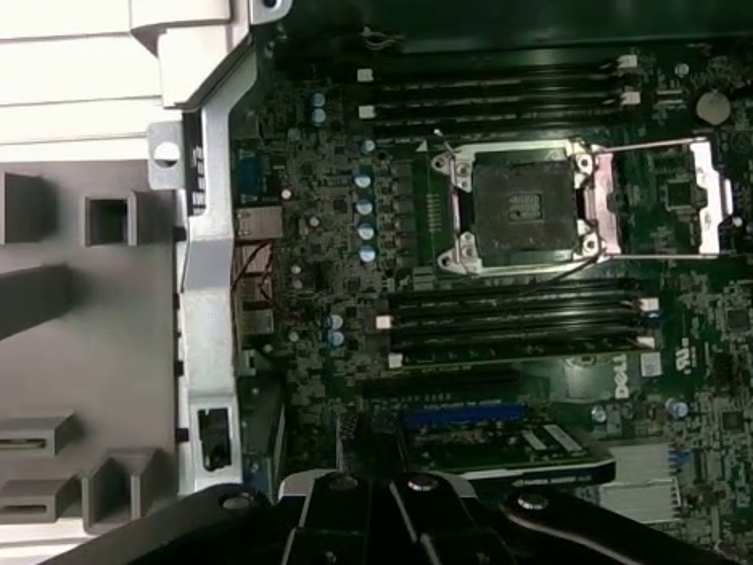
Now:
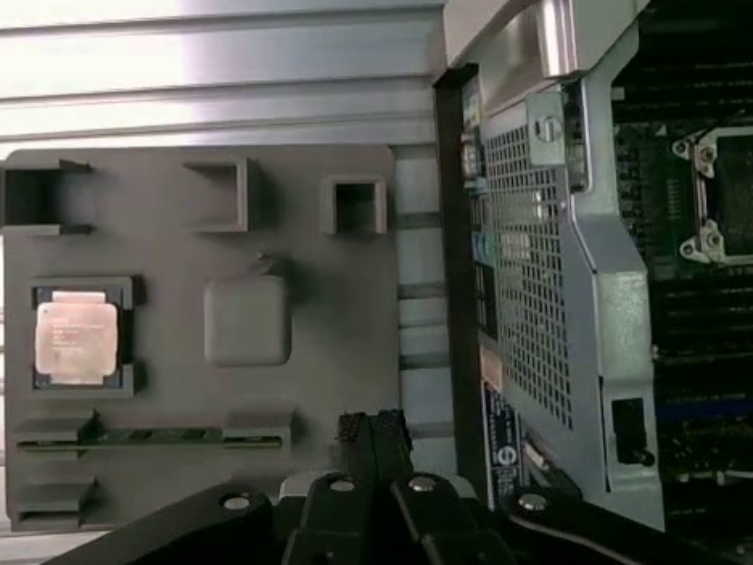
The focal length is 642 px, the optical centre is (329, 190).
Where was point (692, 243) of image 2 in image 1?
[450, 255]
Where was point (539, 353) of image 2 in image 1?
hidden
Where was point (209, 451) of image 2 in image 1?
out of view
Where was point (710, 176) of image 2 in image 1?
[467, 190]
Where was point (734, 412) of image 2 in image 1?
[481, 418]
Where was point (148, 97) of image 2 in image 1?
out of view
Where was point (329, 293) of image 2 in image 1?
[106, 302]
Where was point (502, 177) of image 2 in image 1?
hidden
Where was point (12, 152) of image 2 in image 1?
out of view
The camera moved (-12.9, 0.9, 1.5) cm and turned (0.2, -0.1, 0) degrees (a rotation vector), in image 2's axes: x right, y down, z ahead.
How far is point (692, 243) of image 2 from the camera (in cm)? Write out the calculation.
Same point in image 1: (450, 255)
Lens distortion: small
Without the rotation = (450, 255) rotated by (-0.2, 0.1, 0) degrees = (451, 257)
Shift in x = 451 − 692 = -241 px
Pixels from centre = 451 − 329 = 122 px
Depth = (focal length × move right − pixels from centre × move ahead) / shift = (642 × (-12.9) − 122 × 1.5) / (-241) = (-8281.8 − 183) / (-241) = -8464.8 / (-241) = 35.1 cm
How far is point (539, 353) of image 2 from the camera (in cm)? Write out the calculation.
Same point in image 1: hidden, so can't triangulate
Estimated depth ≈ 25.0 cm
